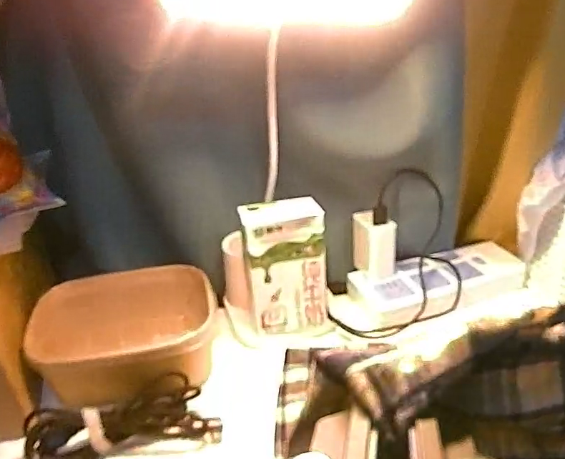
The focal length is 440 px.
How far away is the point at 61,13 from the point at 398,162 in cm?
32.8

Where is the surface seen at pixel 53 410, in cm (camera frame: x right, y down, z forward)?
(-17.0, 11.8, 26.1)

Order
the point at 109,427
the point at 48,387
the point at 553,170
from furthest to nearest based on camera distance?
the point at 553,170 → the point at 48,387 → the point at 109,427

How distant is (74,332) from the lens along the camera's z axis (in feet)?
1.023

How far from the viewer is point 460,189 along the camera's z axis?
0.424 metres

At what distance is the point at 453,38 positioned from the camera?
0.295 meters

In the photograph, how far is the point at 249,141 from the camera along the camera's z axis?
360mm

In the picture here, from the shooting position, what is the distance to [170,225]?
403mm

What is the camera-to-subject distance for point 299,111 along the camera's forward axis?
0.340 metres

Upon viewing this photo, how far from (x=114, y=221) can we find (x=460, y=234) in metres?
0.369

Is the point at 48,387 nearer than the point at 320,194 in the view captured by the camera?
Yes

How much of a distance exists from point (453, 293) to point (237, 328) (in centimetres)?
20.4

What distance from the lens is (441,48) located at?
298 millimetres

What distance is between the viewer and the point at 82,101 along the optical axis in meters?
0.349

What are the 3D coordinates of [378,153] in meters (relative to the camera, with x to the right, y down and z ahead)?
(0.080, -0.066, 0.361)

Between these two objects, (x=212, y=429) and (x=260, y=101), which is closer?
(x=212, y=429)

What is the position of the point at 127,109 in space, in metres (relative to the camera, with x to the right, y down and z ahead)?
(-0.132, -0.100, 0.340)

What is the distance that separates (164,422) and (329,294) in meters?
0.206

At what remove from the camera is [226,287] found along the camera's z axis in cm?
41.4

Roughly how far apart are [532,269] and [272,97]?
315 millimetres

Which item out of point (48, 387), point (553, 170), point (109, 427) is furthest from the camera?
point (553, 170)

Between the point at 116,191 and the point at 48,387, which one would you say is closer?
the point at 48,387
